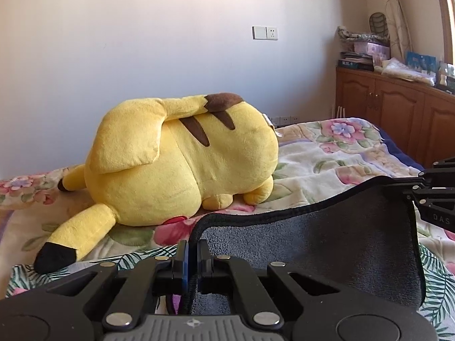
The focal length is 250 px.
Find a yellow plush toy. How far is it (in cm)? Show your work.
Pixel: (161, 159)
Edges: (122, 102), (162, 223)
Span in the image = √((162 − 122)² + (223 − 102)²) = 127 px
Actual span ≈ 22.5 cm
Depth = focal length × actual span / span in the image = 250 × 22.5 / 127 = 44.3 cm
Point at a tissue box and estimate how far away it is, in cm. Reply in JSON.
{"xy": [381, 53], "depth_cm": 110.4}
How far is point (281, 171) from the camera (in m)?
0.59
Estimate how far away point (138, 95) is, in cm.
133.3
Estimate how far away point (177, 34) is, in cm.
120.0
